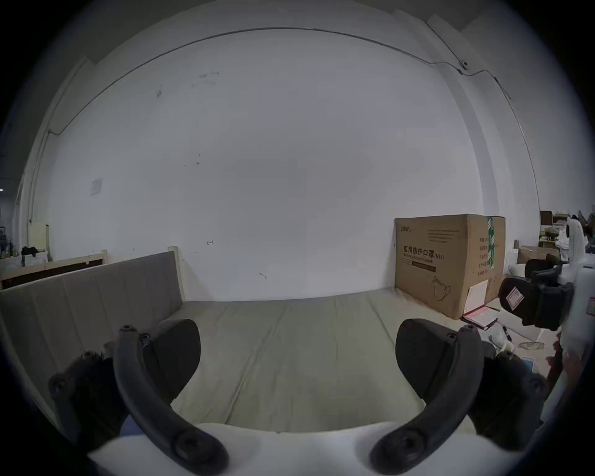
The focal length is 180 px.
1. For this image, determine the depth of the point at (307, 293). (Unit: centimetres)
110.5
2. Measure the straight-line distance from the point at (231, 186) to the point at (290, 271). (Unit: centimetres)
65.8
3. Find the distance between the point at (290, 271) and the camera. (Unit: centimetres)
109.1
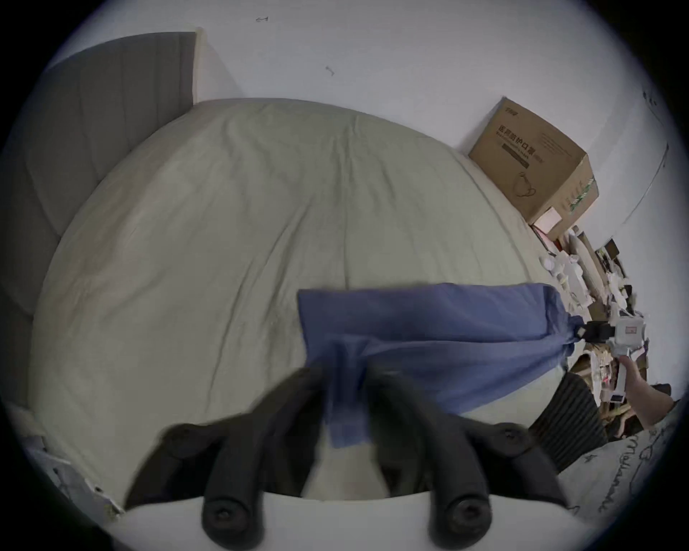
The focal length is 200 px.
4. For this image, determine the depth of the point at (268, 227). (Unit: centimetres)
23.0
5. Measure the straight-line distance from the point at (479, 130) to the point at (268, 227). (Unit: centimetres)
136.1
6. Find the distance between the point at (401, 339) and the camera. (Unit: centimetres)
20.8
